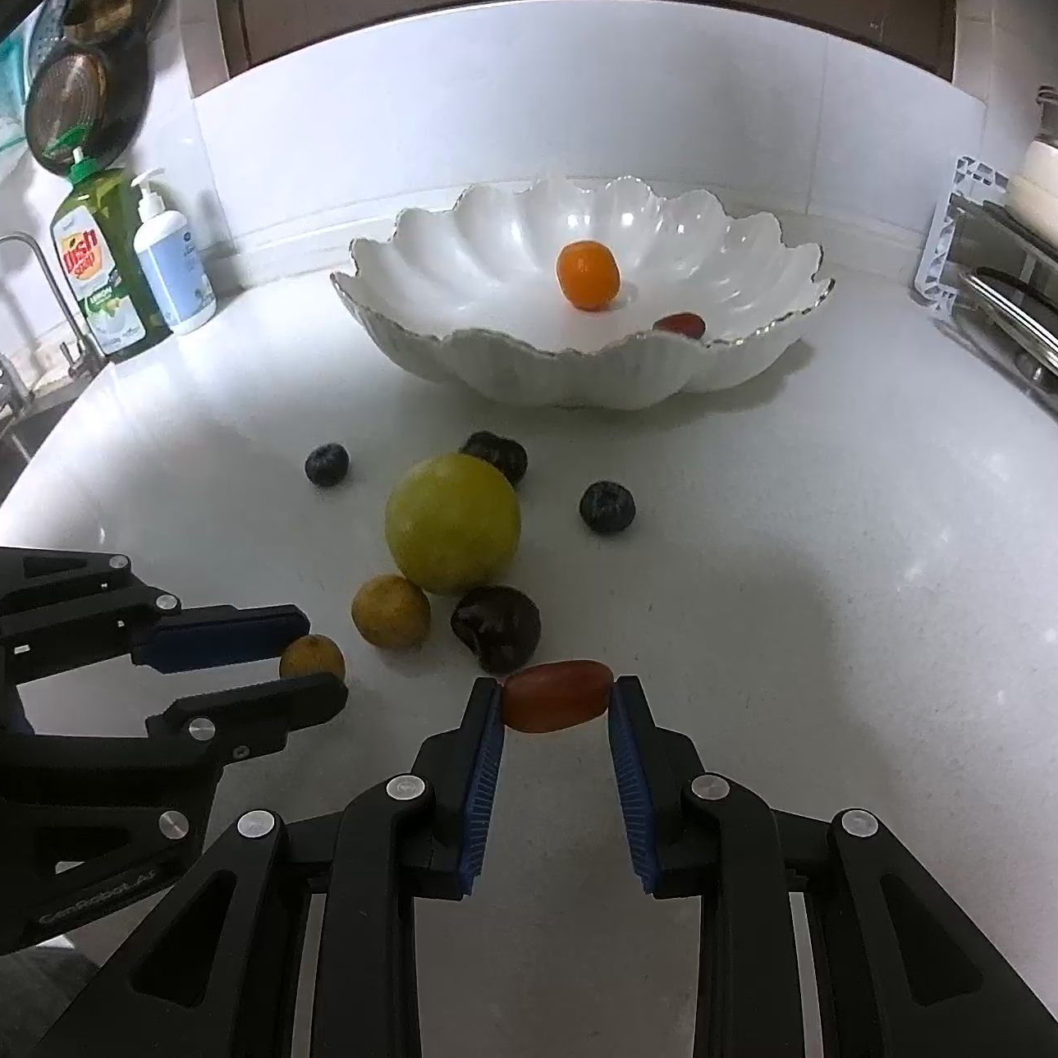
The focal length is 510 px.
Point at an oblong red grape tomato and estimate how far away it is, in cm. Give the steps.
Position in the image: (557, 695)
Edges: (554, 663), (563, 729)
Size in the image = sqrt((563 - 554)^2 + (729 - 663)^2) = 67 px
Physical size ≈ 1.6 cm
Depth = focal length * physical size / size in the image = 510 * 1.6 / 67 = 12.2 cm
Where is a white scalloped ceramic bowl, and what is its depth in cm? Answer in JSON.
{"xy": [746, 238], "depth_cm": 28.2}
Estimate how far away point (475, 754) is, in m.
0.09
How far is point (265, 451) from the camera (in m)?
0.25
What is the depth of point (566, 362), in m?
0.18
